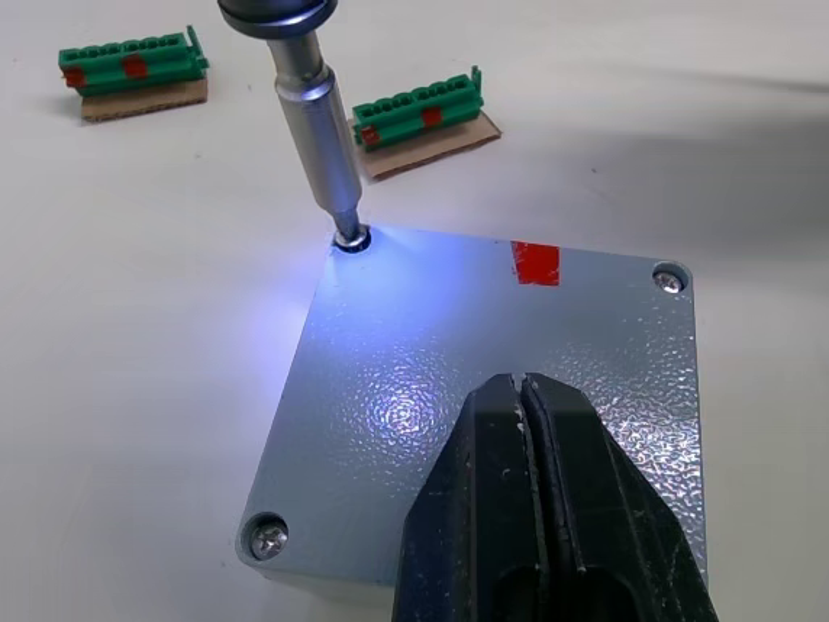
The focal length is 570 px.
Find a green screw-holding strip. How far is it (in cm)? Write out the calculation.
Location: (450, 102)
Opposite edges: (412, 90), (426, 130)
Span in the image = sqrt((426 - 412)^2 + (130 - 90)^2) = 42 px
Actual span: about 1.4 cm
Distance = focal length * actual span / span in the image = 570 * 1.4 / 42 = 19.0 cm
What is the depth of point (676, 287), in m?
0.12
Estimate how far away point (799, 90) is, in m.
0.23
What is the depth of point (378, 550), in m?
0.09
